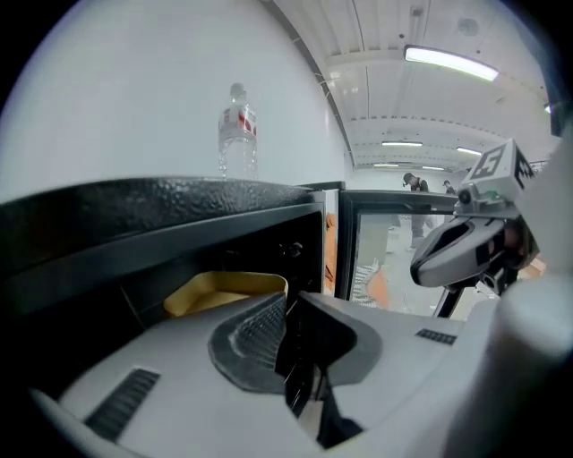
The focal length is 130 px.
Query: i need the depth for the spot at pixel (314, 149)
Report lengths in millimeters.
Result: 1257
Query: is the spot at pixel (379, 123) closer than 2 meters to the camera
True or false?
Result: False
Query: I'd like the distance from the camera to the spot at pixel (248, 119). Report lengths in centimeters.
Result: 19.6
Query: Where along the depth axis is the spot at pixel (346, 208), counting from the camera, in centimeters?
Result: 21.0
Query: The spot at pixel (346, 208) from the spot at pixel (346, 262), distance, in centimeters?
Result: 9.6
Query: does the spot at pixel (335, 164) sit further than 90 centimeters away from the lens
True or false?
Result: True
